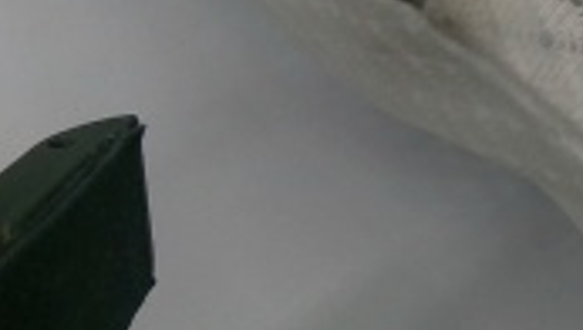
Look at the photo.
distance from camera to pixel x=136, y=176, in millimeters? Return JSON. Answer: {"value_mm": 92}
distance from camera to pixel x=99, y=203, in millimeters? Return JSON. Answer: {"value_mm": 84}
distance from camera to pixel x=5, y=220, in millimeters? Return JSON. Answer: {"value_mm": 73}
distance from camera to pixel x=436, y=213, in millimeters? Return JSON. Answer: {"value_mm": 149}
